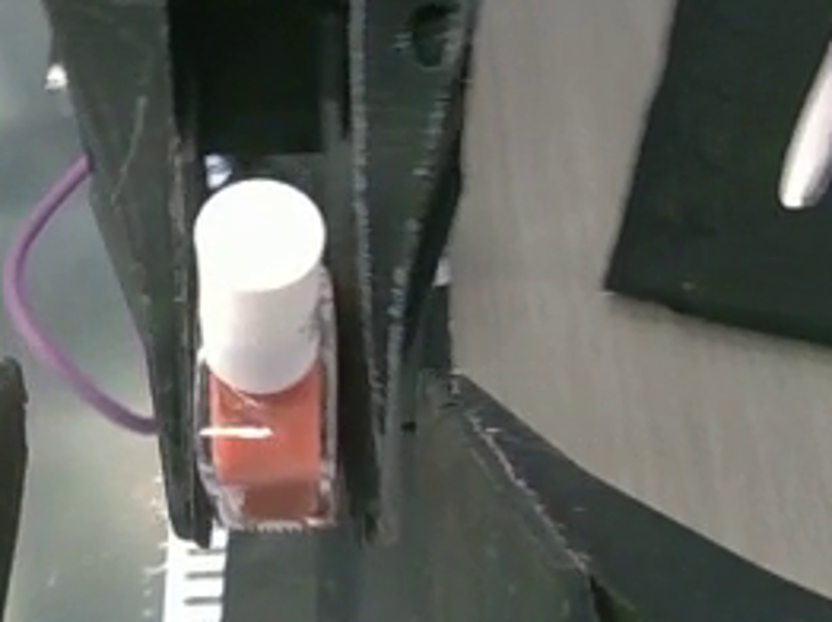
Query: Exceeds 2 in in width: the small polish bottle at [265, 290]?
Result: No.
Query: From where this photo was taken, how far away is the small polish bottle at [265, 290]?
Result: Somewhere near 5.8 in.
